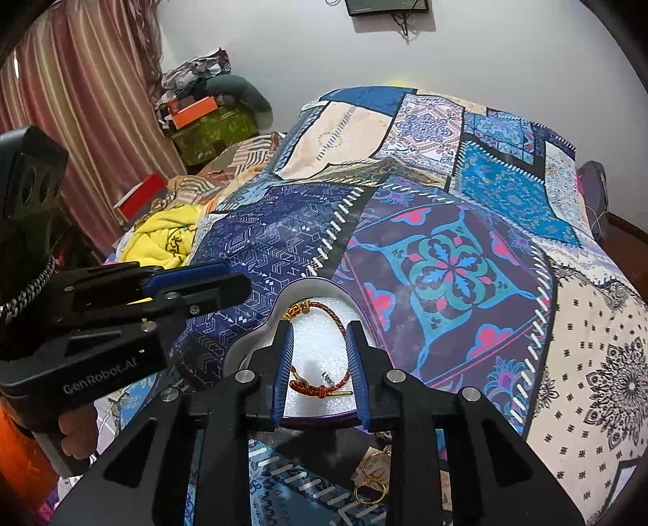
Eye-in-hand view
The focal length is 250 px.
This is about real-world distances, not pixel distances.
**What's the length of the vector from the spot at x=446, y=225 to the spot at x=130, y=282? Answer in a sentence.**
Taking depth into account, the spot at x=446, y=225 and the spot at x=130, y=282 are 0.247 metres apart.

**Which one's further back, the spot at x=130, y=282 or the spot at x=278, y=358? Answer in a sentence.**
Of the spot at x=130, y=282 and the spot at x=278, y=358, the more distant from the viewpoint is the spot at x=130, y=282.

**I'd like the distance from the camera to the spot at x=158, y=136. Answer in a sentence.**
The estimated depth of the spot at x=158, y=136 from the camera is 1.345 metres.

**is the spot at x=446, y=225 behind the spot at x=454, y=123 depth-wise
Return a boolean.**
False

